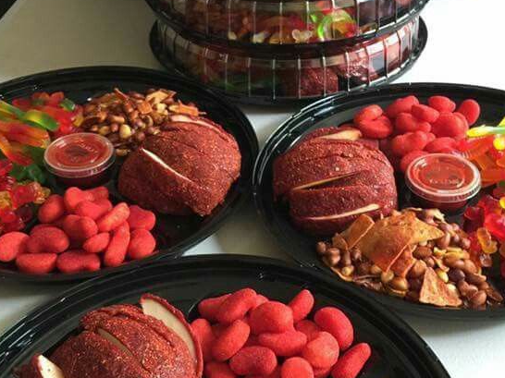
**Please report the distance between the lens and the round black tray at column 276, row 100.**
roughly 1.29 m

